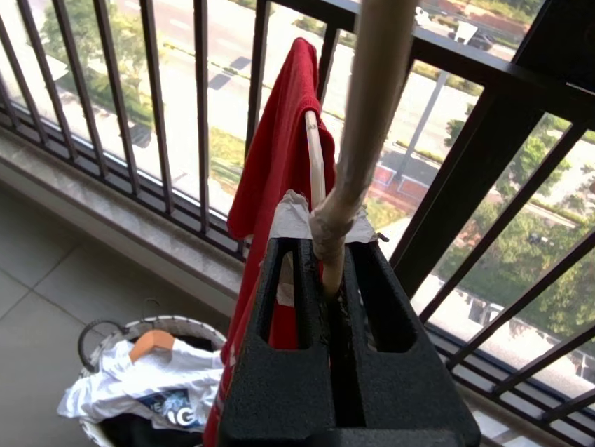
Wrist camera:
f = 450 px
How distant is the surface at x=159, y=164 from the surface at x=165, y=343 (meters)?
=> 0.484
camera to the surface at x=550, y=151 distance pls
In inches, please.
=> 28.1
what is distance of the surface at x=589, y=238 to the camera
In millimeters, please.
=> 763
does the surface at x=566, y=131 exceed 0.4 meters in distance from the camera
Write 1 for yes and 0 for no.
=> 1
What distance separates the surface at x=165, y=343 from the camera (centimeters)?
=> 113.0
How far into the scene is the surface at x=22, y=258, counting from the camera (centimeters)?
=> 160.2
